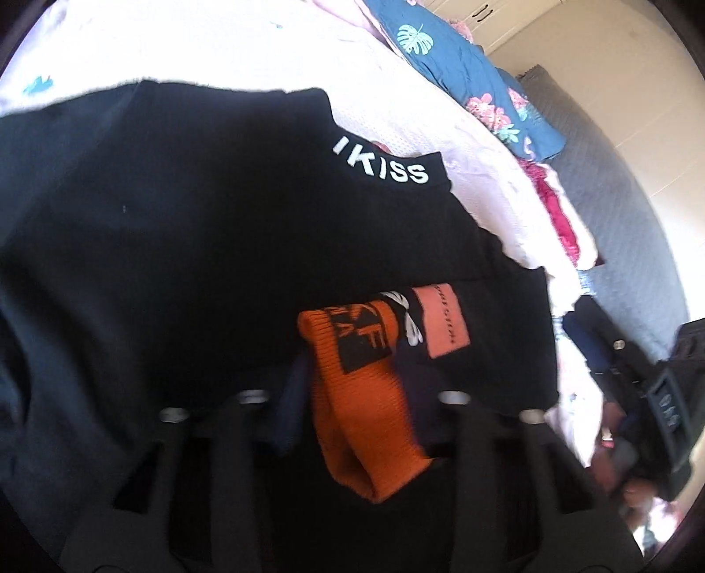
### Tell which is farther away: the spot at pixel (377, 451) or the spot at pixel (228, 409).
the spot at pixel (377, 451)

### Tell which is farther away: the spot at pixel (298, 377) or the spot at pixel (329, 75).
the spot at pixel (329, 75)

### Tell which is farther away: the spot at pixel (465, 352) or the spot at pixel (552, 125).
the spot at pixel (552, 125)

### distance camera the spot at pixel (523, 81)
Report lengths in centimeters. A rough figure will do. Don't use digits.
one hundred twenty-five centimetres

### If I drew a straight line from the spot at pixel (465, 352) to the spot at pixel (523, 81), how long would it be (centimeters)? A rough figure will do. Don't use digits.
two hundred sixteen centimetres

